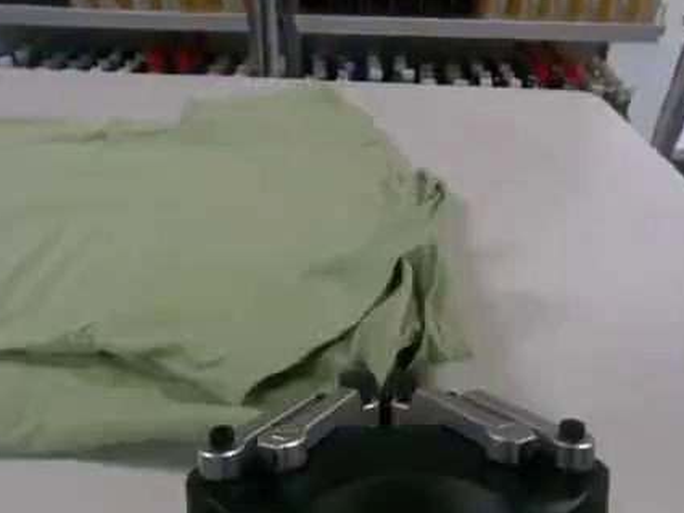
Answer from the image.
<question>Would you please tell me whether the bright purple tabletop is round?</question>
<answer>The tabletop is actually white rather than purple, and its visible edges are straight with a rounded corner.</answer>
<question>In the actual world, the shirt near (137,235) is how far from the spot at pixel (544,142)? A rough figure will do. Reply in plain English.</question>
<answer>The segment joining the shirt near (137,235) and the spot at pixel (544,142) has a length of 0.38 m.</answer>
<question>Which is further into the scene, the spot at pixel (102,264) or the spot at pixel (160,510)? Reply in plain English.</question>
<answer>Between the spot at pixel (102,264) and the spot at pixel (160,510), the greater distance from the camera belongs to the spot at pixel (102,264).</answer>
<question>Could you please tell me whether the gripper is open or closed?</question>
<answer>Closed, or very nearly so</answer>
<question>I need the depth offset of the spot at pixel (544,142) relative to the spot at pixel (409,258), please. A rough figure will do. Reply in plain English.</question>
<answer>The additional distance from the camera to the spot at pixel (544,142), beyond the spot at pixel (409,258), is 0.22 m.</answer>
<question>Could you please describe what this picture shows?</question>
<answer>A robot gripper is positioned at the edge of a rumpled light green piece of fabric, possibly a garment, lying on a white table with shelves of items in the background.</answer>
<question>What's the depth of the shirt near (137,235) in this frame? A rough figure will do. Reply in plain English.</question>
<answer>The shirt near (137,235) has a depth from the camera of 0.36 m.</answer>
